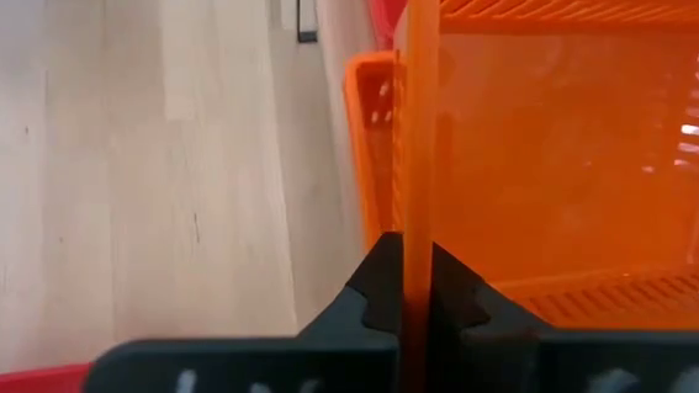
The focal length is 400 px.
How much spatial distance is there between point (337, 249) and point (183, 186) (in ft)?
0.456

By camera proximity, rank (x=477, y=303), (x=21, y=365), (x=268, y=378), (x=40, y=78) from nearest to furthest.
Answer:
(x=268, y=378) → (x=477, y=303) → (x=21, y=365) → (x=40, y=78)

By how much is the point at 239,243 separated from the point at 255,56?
0.168 m

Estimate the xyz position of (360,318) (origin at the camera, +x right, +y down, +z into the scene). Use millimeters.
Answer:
(2, 19, 64)

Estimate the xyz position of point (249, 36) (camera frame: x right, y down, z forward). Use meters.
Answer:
(-0.091, -0.146, 0.364)

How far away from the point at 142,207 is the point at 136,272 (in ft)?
0.172

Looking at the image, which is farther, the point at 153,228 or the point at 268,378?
the point at 153,228

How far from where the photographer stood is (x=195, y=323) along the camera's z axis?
32.1cm

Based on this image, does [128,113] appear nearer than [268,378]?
No

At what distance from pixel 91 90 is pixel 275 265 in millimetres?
215

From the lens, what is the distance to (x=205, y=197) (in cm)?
33.7

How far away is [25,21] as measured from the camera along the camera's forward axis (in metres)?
0.344

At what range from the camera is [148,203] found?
33.2cm

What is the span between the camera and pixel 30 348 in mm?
306

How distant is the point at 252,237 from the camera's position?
1.103 feet

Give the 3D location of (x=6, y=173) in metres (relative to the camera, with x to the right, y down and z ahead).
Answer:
(-0.272, -0.019, 0.324)

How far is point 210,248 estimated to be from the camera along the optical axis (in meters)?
0.331

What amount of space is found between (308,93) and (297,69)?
2.4cm

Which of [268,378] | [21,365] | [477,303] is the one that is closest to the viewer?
[268,378]

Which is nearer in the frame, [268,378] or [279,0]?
[268,378]

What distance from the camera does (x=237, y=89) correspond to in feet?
1.164

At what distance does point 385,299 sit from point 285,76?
32.4cm

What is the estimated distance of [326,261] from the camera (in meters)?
0.340
